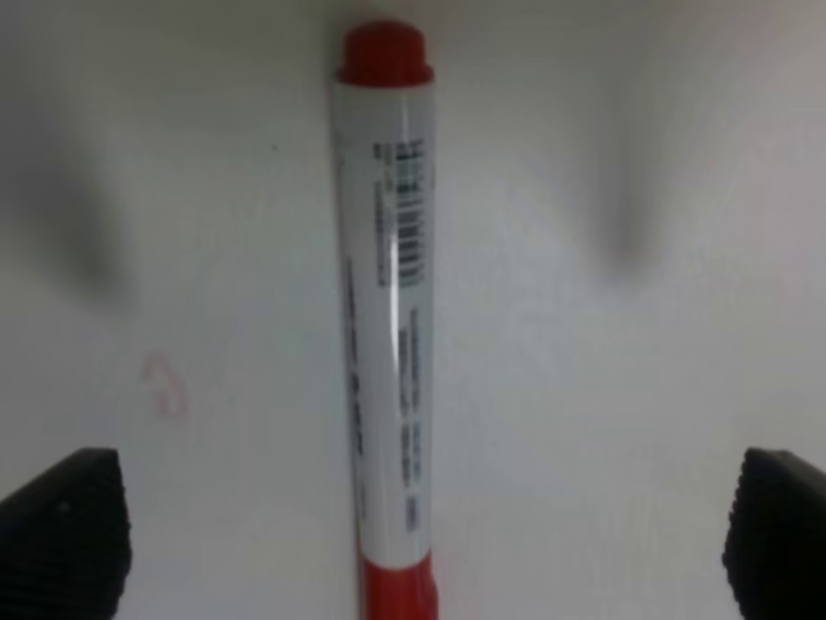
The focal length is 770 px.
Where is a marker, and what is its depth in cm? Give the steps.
Pixel: (389, 323)
Opposite edges: (343, 321), (432, 318)
Apparent size = √((432 − 343)² + (321 − 318)²) = 89 px
Physical size ≈ 1.6 cm
Distance = focal length × physical size ÷ apparent size = 770 × 1.6 ÷ 89 = 13.8 cm
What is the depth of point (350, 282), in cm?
13.6
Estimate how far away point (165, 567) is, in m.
0.17
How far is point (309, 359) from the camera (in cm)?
14.8
